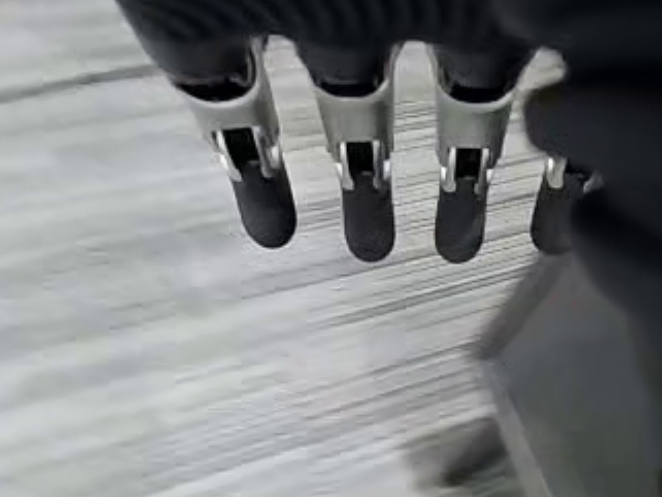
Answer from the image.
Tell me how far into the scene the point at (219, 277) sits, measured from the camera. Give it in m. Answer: 0.706 meters.
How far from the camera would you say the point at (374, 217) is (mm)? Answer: 180 millimeters from the camera.
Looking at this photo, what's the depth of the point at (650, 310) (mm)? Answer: It's 62 millimeters away.
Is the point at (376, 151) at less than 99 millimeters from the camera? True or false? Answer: false
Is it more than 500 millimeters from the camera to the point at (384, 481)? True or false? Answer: true
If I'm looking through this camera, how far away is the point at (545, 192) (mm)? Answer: About 144 millimeters.
